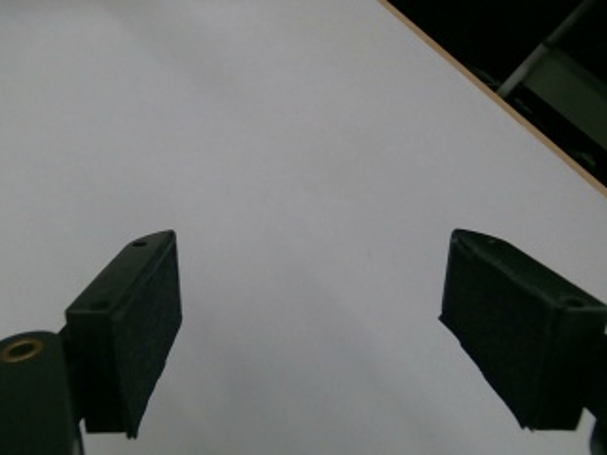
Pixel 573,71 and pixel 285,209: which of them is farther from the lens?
Pixel 573,71, I'd say.

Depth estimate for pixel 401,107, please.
The depth is 0.336 m.

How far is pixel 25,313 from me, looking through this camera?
Somewhere near 0.149 m.

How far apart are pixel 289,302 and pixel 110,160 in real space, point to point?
About 0.114 m, straight-line.

